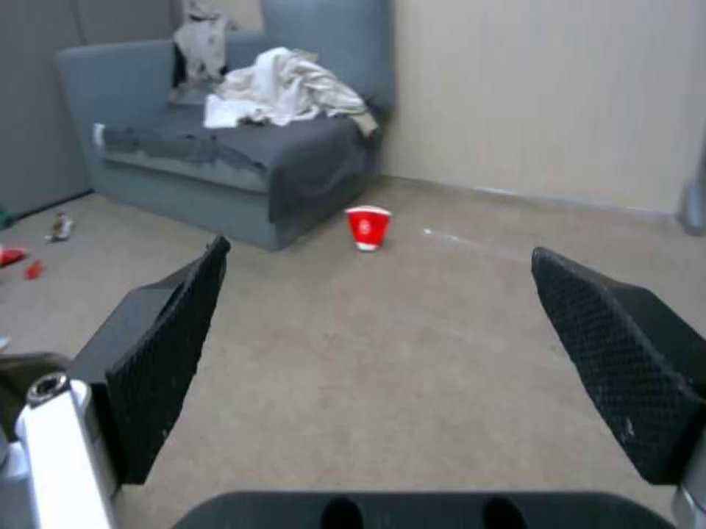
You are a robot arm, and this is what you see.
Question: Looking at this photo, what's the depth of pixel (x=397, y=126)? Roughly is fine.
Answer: 165cm.

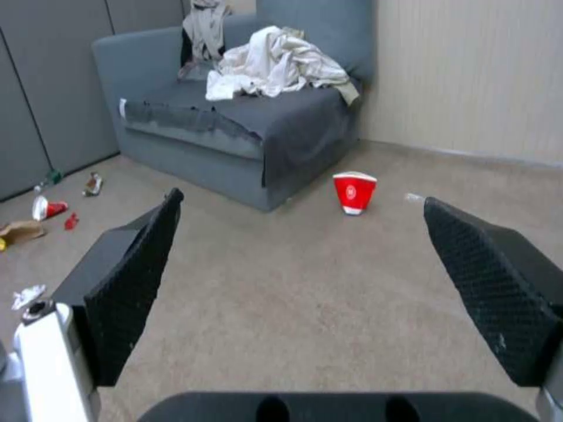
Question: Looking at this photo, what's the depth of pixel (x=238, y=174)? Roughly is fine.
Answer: 113cm.

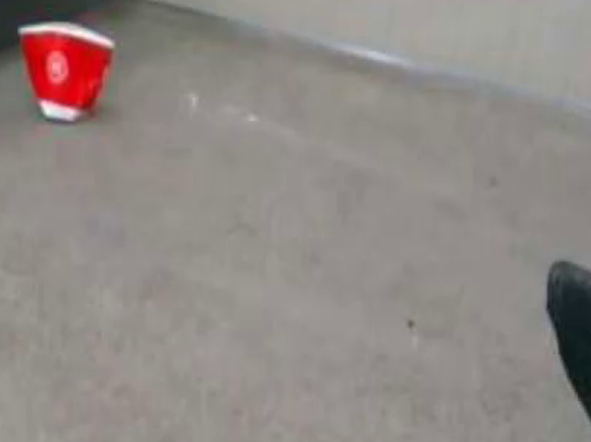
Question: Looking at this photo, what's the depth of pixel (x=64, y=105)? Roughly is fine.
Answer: 108cm.

